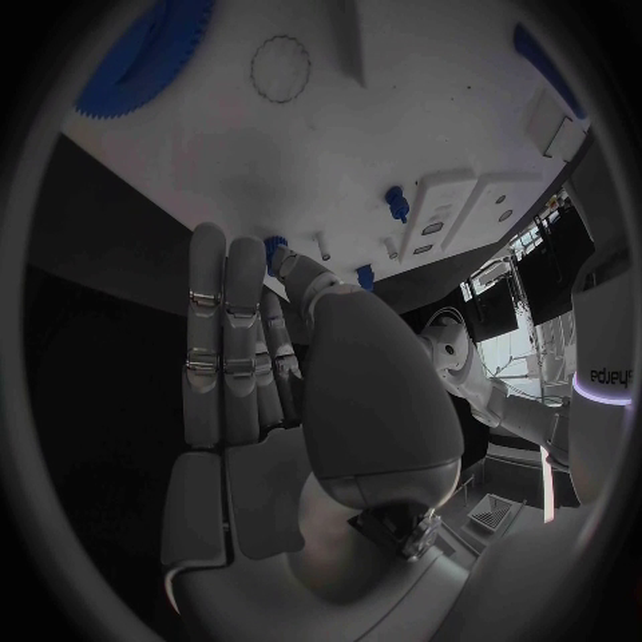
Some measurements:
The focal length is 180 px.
the surface at <292, 229> distance from lens	129 mm
the surface at <397, 302> distance from lens	455 mm
the surface at <447, 245> distance from lens	184 mm
the surface at <474, 313> distance from lens	1176 mm
the surface at <373, 186> distance from lens	108 mm
the surface at <413, 272> distance from lens	275 mm
